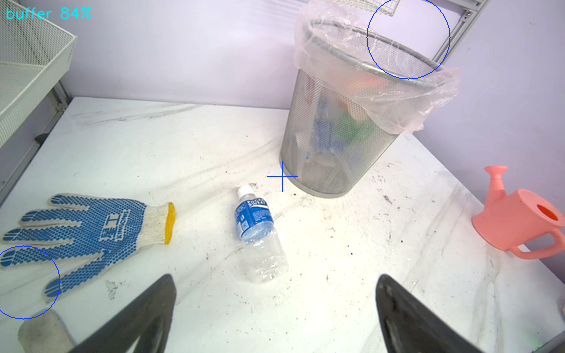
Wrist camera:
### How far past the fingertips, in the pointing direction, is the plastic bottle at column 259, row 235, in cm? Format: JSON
{"answer_cm": 18.5}

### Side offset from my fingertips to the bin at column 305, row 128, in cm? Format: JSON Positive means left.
{"left_cm": -5.9}

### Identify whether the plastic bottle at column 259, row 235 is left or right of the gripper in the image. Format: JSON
{"answer": "left"}

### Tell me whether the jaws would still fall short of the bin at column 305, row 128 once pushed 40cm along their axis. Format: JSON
{"answer": false}

